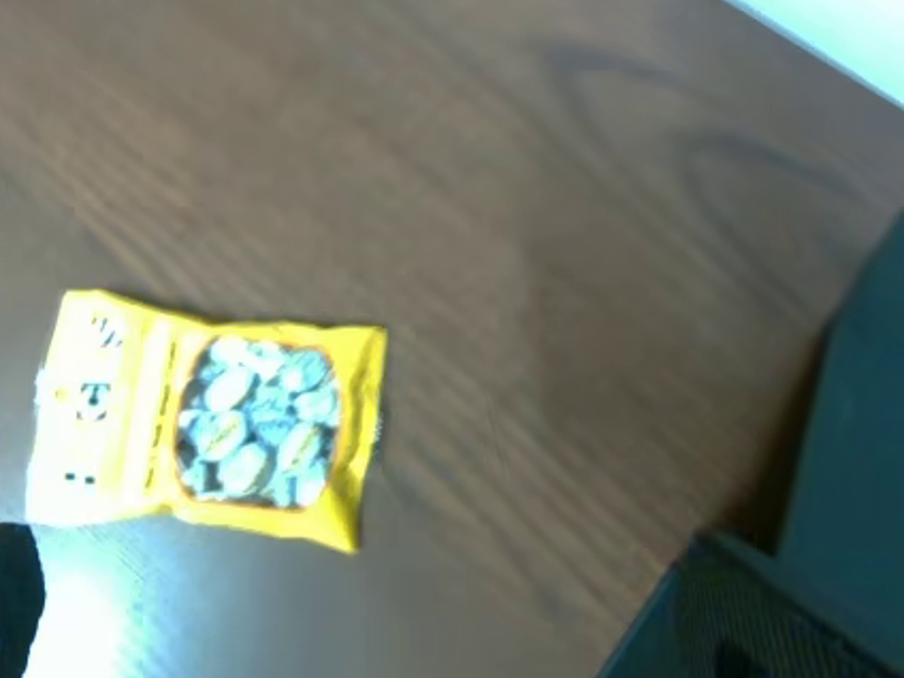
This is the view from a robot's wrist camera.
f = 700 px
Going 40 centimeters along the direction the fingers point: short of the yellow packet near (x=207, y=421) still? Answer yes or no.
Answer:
no
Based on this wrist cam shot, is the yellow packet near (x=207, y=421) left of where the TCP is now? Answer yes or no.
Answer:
yes
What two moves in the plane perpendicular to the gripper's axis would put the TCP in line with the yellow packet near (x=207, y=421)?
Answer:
left 6.9 centimeters, then down 11.7 centimeters
